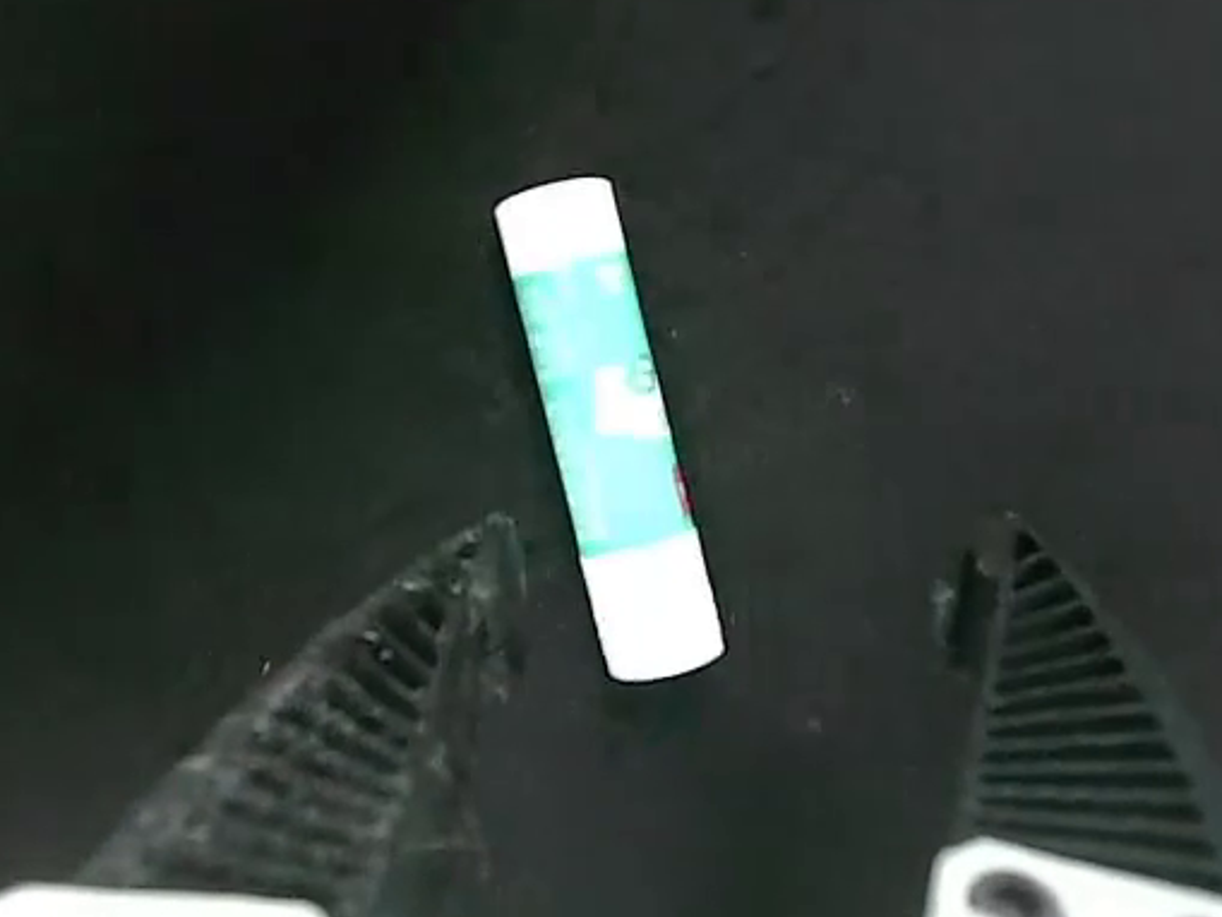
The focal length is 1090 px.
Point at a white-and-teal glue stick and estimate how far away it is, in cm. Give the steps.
Position in the image: (603, 435)
Edges: (549, 182), (671, 676)
Size in the image = √((671 - 549)² + (676 - 182)²) = 509 px
Actual size ≈ 8.7 cm
Distance from the camera = focal length · actual size / size in the image = 1090 · 8.7 / 509 = 18.6 cm
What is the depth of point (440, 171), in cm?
19.6
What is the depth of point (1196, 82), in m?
0.235
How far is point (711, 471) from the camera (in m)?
0.203
